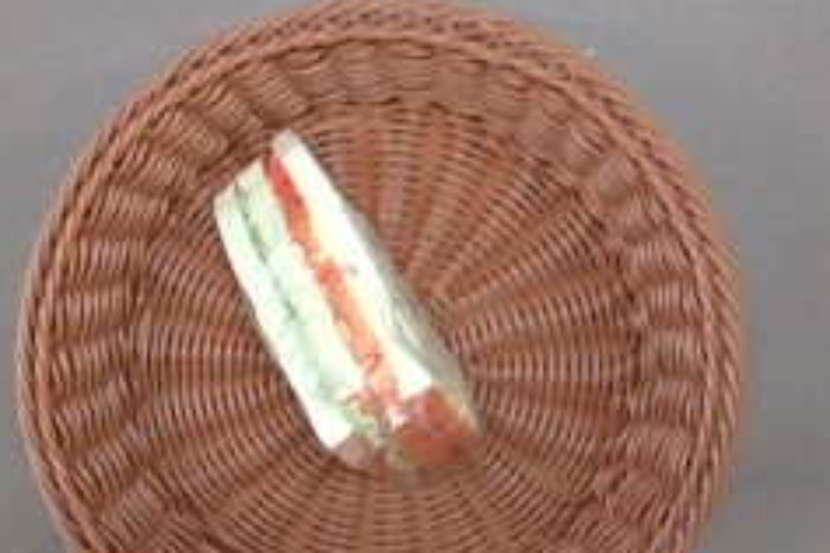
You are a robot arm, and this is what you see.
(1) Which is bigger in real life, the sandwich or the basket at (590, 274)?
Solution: the basket
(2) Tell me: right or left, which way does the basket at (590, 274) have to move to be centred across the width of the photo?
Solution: left
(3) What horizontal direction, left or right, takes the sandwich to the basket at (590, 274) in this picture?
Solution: right
